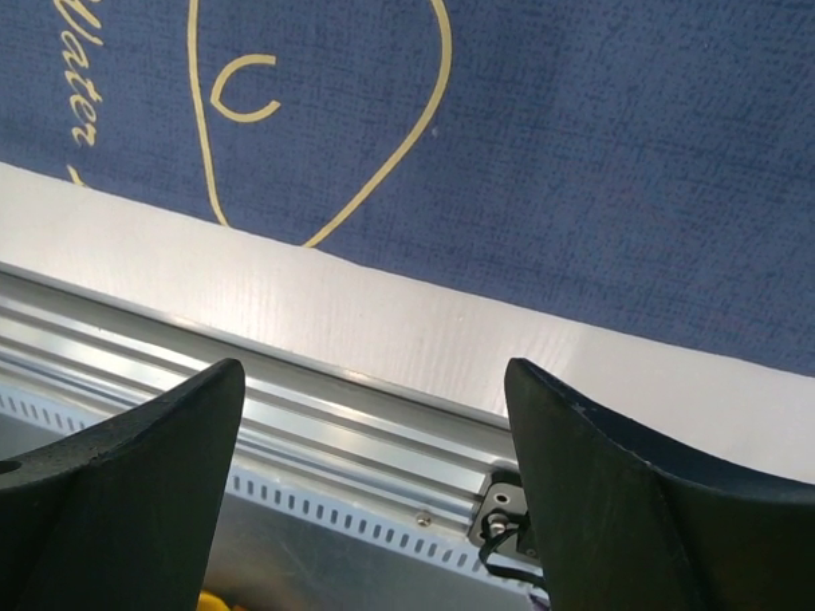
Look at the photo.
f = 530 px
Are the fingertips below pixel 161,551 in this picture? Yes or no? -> no
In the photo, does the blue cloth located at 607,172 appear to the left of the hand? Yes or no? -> no
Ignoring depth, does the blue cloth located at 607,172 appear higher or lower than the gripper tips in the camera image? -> higher
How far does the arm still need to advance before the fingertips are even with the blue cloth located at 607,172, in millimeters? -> 93 millimeters
